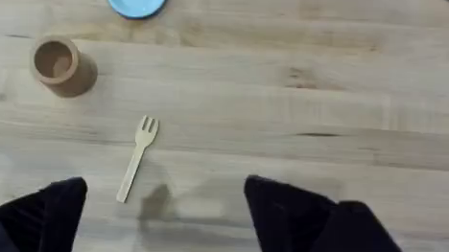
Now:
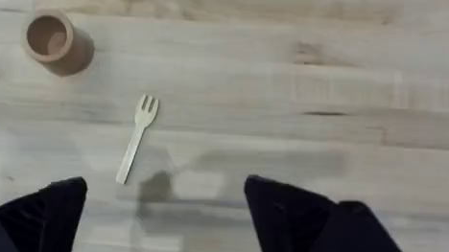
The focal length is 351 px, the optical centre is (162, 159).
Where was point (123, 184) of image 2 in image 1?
[123, 203]
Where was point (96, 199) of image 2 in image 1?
[96, 218]
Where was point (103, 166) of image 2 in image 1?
[103, 185]
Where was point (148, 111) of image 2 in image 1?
[148, 131]
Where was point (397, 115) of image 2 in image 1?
[388, 136]
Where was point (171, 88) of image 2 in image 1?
[170, 110]
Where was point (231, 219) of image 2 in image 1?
[230, 238]
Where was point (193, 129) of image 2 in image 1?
[191, 149]
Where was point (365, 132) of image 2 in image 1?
[357, 153]
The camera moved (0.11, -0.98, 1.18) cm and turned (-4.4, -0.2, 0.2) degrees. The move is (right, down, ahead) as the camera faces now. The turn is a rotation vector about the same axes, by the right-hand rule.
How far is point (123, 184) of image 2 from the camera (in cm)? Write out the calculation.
Match in image 1: (123, 203)
Lens distortion: small
With the camera's turn undone = (123, 203) rotated by (4.4, 0.2, -0.2) degrees = (125, 176)
Disparity in y = 176 - 184 = -8 px, too small to triangulate
Depth: about 42.3 cm
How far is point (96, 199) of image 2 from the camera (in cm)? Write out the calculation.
Match in image 1: (96, 218)
Lens distortion: small
With the camera's turn undone = (96, 218) rotated by (4.4, 0.2, -0.2) degrees = (98, 191)
Disparity in y = 191 - 199 = -8 px, too small to triangulate
Depth: about 42.5 cm
